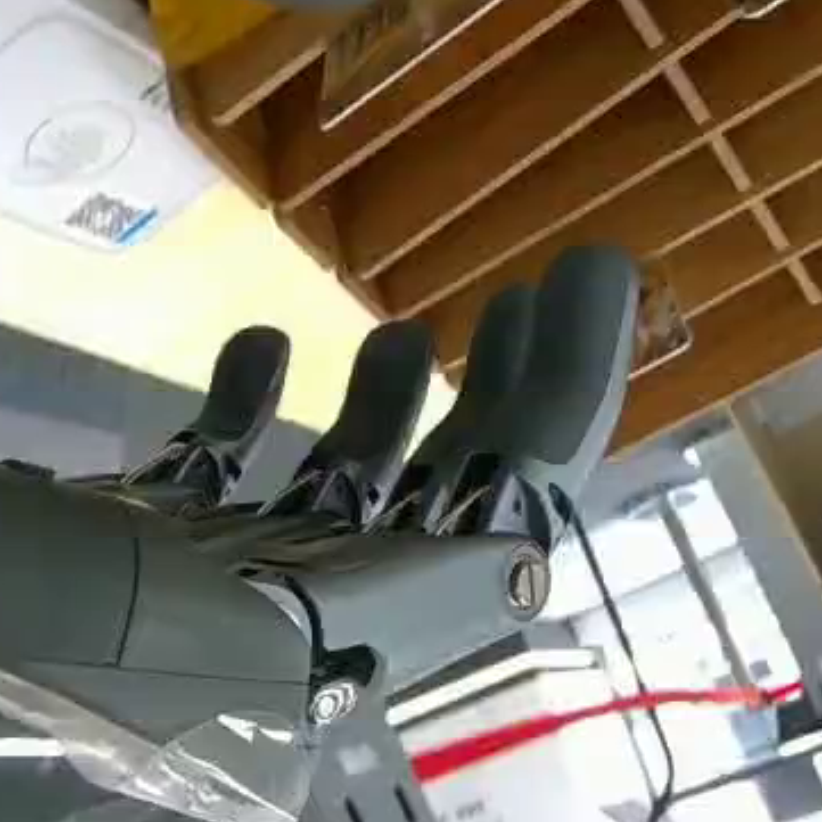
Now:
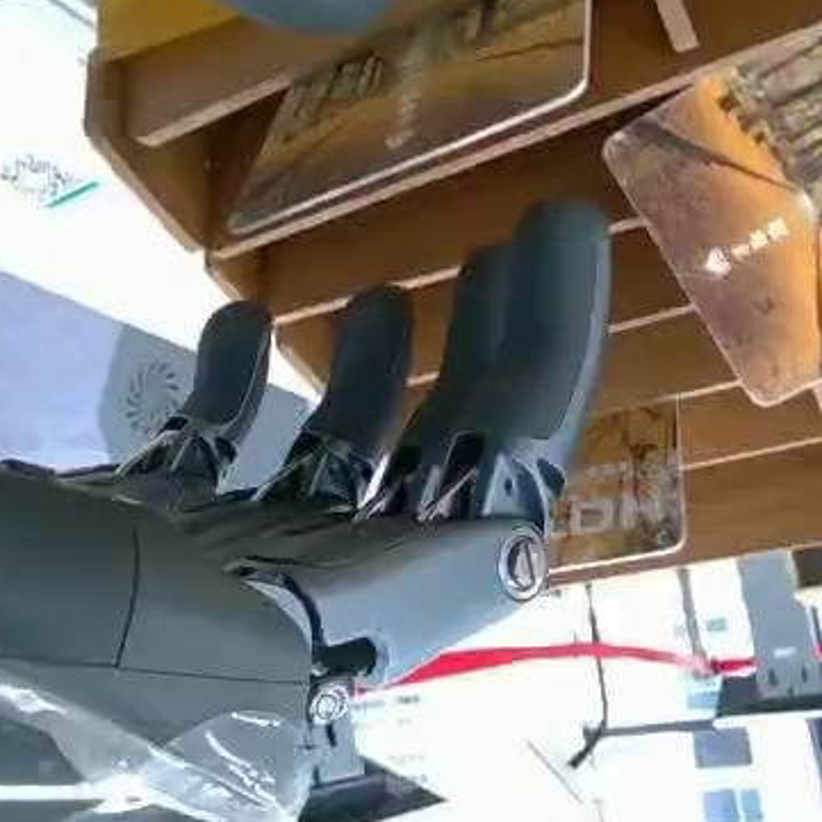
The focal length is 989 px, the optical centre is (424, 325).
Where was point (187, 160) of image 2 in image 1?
[246, 142]
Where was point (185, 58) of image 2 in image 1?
[239, 52]
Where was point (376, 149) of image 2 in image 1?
[412, 46]
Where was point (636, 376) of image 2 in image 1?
[623, 245]
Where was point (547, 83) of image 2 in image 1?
out of view
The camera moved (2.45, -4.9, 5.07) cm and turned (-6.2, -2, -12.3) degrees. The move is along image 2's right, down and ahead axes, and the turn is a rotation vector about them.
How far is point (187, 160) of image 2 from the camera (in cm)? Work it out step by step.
Same point in image 1: (246, 142)
Lens distortion: small
Corrected for the turn = (246, 142) rotated by (6.2, 2, 12.3) degrees = (332, -1)
Parallax in y = -1 - 160 = -161 px
Pixels from centre = -1 - 325 = -326 px
Depth = (focal length × move down - pixels from centre × move ahead) / parallax = (989 × (-4.9) - (-326) × 5.07) / (-161) = (-4846.1 - (-1652.82)) / (-161) = -3193.28 / (-161) = 19.8 cm
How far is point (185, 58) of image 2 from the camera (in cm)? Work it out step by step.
Same point in image 1: (239, 52)
Lens distortion: small
Corrected for the turn = (239, 52) rotated by (6.2, 2, 12.3) degrees = (344, -96)
Parallax in x = 344 - 185 = 159 px
Pixels from centre = 344 - 424 = -80 px
Depth = (focal length × move right - pixels from centre × move ahead) / parallax = (989 × 2.45 - (-80) × 5.07) / 159 = (2423.05 - (-405.6)) / 159 = 2828.65 / 159 = 17.8 cm
